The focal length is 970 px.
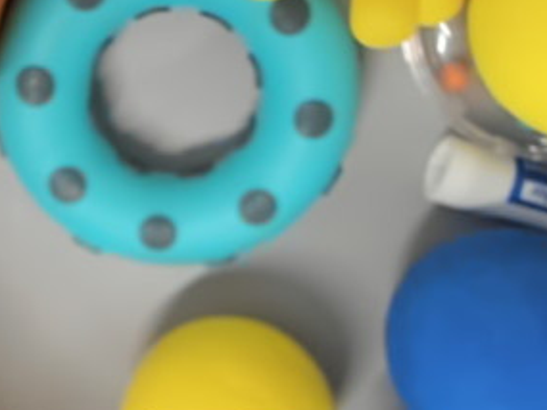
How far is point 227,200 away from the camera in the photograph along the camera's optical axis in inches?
10.36

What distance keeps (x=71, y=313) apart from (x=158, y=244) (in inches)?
1.60

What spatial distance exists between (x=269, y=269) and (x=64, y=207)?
0.202 ft

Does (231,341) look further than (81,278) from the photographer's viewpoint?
No

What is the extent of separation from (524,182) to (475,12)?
0.06 metres

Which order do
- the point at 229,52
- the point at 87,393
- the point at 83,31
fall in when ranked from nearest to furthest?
the point at 83,31 < the point at 229,52 < the point at 87,393

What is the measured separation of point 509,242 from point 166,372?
8.9 cm

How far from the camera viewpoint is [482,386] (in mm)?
251

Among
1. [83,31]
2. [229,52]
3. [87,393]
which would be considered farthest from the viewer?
[87,393]

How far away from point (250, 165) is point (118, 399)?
8.2 cm

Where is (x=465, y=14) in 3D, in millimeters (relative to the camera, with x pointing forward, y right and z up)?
(259, 46, 45)

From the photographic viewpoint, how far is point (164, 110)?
0.28 m

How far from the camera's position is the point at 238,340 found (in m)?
0.27

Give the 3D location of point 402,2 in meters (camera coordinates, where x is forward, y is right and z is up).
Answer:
(0.213, 0.025, 0.040)

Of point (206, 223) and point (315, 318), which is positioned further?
point (315, 318)

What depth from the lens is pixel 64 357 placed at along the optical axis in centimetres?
29.1

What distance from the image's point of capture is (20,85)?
247 millimetres

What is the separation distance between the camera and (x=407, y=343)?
261mm

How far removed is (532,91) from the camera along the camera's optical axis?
0.23 meters

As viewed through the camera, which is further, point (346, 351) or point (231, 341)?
point (346, 351)

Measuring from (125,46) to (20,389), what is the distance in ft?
0.32

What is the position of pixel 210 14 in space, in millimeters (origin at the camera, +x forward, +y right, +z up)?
(255, -14, 46)

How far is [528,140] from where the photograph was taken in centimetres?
28.1
